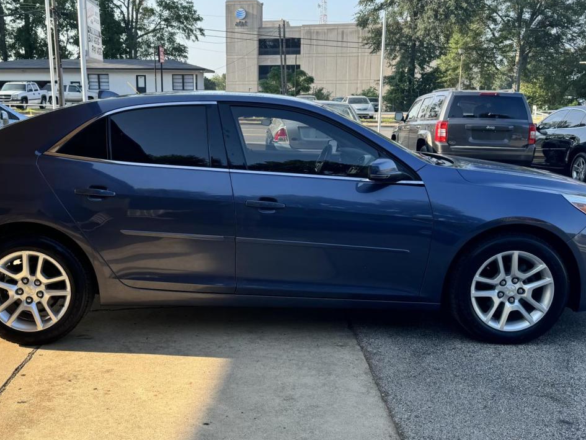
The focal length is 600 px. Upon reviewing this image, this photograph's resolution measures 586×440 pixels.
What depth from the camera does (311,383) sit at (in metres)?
3.49

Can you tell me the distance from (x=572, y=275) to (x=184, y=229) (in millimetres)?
2620

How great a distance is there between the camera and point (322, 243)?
389 cm

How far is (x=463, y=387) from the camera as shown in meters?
3.51

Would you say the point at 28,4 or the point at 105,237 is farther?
the point at 28,4

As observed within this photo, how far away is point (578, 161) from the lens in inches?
455

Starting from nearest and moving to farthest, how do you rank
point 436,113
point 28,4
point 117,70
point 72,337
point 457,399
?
point 457,399 → point 72,337 → point 436,113 → point 117,70 → point 28,4

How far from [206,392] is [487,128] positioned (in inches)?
340

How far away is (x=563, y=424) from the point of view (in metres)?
3.17

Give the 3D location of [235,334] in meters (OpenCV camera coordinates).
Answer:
(-0.41, 0.80, 4.20)

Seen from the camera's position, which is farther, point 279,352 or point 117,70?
point 117,70

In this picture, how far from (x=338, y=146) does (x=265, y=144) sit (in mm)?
487

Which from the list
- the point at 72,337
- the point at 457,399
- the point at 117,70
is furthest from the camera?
the point at 117,70

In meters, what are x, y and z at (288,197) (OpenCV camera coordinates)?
(-0.03, -0.14, 3.85)

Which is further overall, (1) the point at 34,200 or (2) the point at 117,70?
(2) the point at 117,70

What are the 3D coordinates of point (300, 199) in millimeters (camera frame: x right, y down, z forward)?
(43, -132, 3851)

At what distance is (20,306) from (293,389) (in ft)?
6.07

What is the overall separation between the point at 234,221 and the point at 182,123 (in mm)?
748

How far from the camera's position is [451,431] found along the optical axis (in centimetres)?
304

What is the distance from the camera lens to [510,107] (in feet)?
35.3

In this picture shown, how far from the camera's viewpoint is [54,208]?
3.69 m

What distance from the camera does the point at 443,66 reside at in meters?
55.5

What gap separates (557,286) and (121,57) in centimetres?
6185
